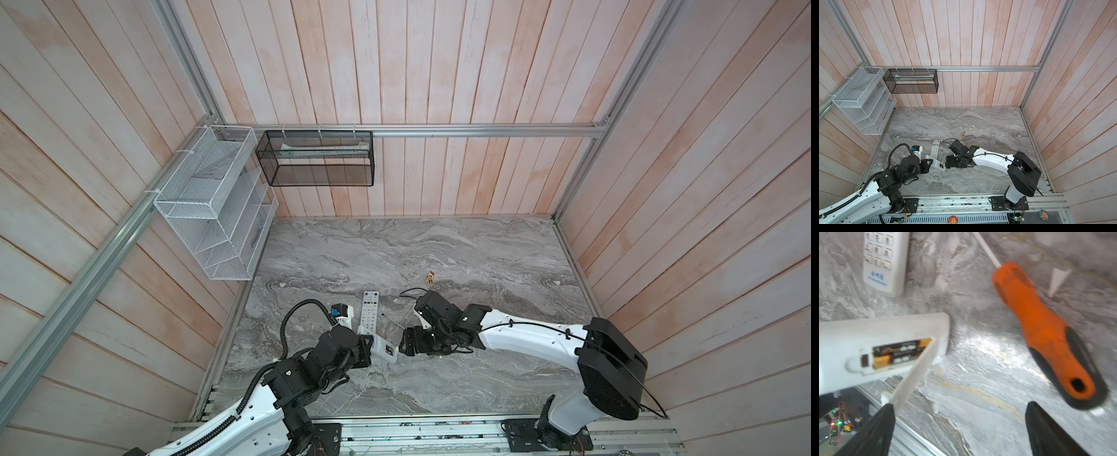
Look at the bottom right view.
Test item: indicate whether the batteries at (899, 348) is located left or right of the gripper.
To bring the tool in line with the batteries at (899, 348), nudge it left.
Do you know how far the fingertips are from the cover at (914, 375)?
The cover at (914, 375) sits 38 millimetres from the gripper's fingertips.
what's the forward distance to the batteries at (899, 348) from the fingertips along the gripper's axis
For the fingertips to be even with the batteries at (899, 348), the arm must advance 41 millimetres.
